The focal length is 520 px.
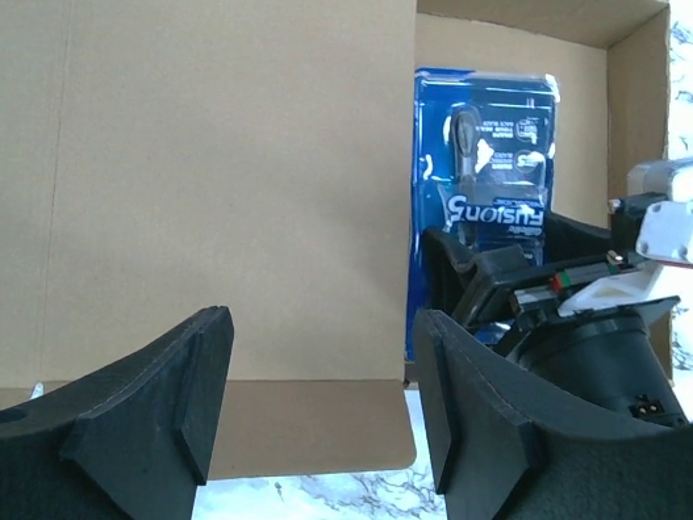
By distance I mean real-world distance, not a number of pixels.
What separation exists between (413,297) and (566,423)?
10.28 inches

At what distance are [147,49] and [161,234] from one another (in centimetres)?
9.1

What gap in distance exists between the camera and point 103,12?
0.243m

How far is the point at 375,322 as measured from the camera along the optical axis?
0.284 metres

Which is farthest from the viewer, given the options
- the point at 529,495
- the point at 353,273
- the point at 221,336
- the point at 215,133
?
the point at 353,273

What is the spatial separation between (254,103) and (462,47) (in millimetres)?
186

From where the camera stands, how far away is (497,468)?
7.4 cm

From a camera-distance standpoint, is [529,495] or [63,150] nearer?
[529,495]

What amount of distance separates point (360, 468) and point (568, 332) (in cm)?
11.3

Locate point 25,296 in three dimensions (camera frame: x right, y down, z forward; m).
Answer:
(-0.146, 0.016, 0.231)

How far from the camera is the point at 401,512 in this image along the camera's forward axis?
0.348 meters

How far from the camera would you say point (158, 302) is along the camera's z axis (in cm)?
25.0

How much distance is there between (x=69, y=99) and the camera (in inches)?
9.37

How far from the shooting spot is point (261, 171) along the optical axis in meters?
0.268

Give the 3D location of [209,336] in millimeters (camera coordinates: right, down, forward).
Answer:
(-33, 19, 126)

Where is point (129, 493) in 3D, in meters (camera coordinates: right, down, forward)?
(-0.034, 0.037, 0.080)

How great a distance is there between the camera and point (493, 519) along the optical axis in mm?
77

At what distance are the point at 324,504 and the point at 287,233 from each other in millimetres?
185

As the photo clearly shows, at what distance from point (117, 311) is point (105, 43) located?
0.129m

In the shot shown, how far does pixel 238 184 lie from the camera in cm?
26.4

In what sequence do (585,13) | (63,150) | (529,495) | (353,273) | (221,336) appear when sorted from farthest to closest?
(585,13) > (353,273) > (63,150) > (221,336) > (529,495)

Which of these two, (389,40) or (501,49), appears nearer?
(389,40)

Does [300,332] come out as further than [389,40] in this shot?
No
